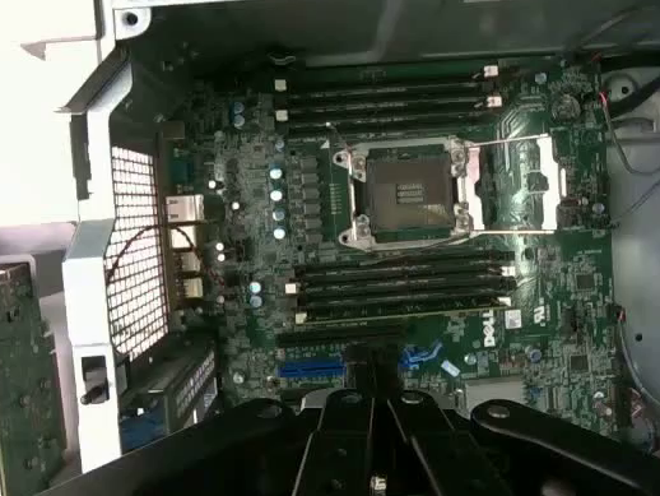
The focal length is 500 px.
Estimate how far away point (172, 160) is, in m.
0.339
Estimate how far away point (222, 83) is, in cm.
34.8
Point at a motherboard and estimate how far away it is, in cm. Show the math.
Location: (413, 207)
Edges: (175, 259), (609, 244)
Size in pixels = √((609 - 175)² + (259 - 244)²) = 434 px
Real size ≈ 30.4 cm
Depth = focal length · real size / size in pixels = 500 · 30.4 / 434 = 35.0 cm
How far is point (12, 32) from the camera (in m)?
0.202
